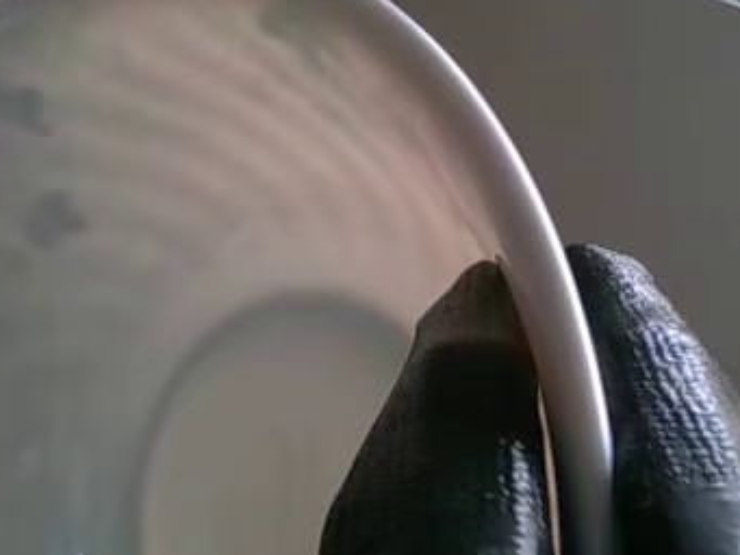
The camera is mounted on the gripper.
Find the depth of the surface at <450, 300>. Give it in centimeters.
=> ~7.9cm
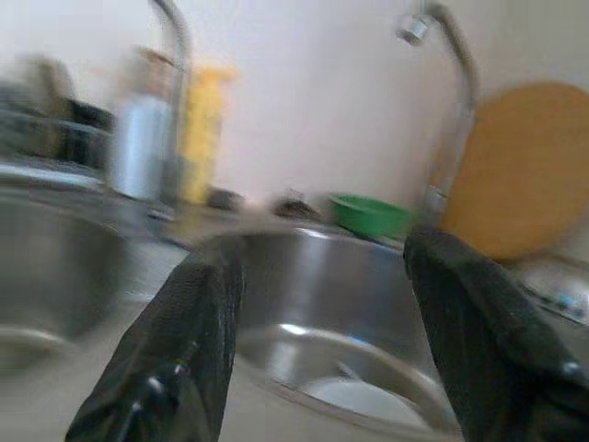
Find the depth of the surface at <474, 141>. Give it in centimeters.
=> ~67.1cm
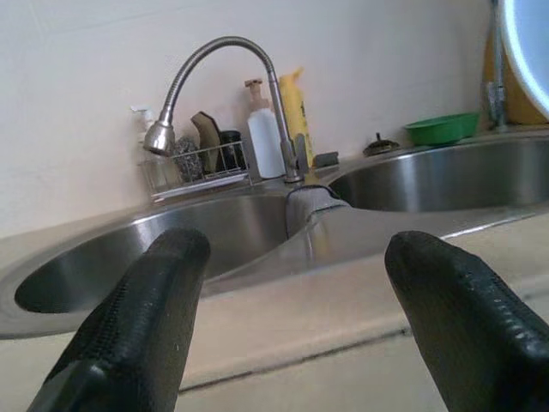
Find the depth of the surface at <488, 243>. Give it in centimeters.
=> ~24.1cm
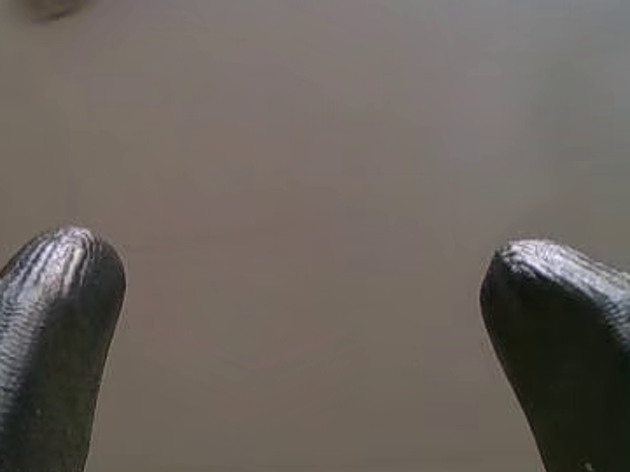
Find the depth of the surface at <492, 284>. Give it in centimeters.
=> ~10.3cm
